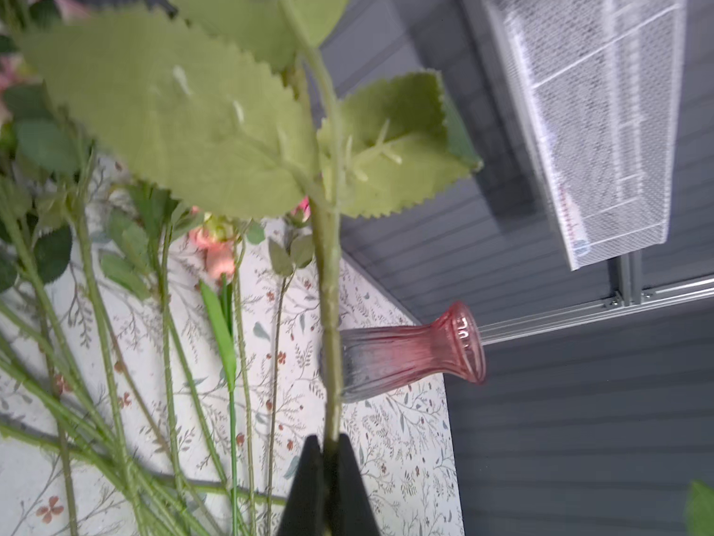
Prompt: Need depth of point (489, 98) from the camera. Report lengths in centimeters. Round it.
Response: Maybe 45 cm.

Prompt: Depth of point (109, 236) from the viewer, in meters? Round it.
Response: Roughly 0.27 m.

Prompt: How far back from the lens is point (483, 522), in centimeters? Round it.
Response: 76 cm, roughly.

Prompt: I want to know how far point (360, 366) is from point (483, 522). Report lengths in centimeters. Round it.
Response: Looks like 60 cm.

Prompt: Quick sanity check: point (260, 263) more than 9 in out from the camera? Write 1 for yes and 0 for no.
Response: 1

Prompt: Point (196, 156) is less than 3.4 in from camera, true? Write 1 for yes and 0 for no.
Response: 1

